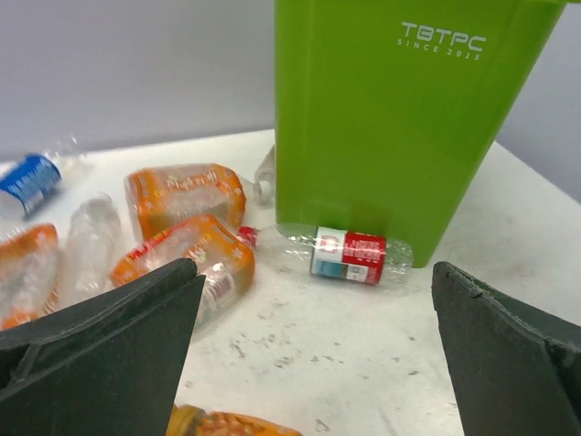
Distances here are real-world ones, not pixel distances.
The direct distance between pixel (x=209, y=209) and pixel (x=140, y=139) works out to 28 centimetres.
The direct distance between pixel (x=21, y=421) and pixel (x=506, y=358) works out to 9 centimetres.
The direct distance between pixel (x=397, y=177) and pixel (x=259, y=358) works out to 26 centimetres.
The distance between the camera and pixel (x=209, y=209) comes out to 53 centimetres.
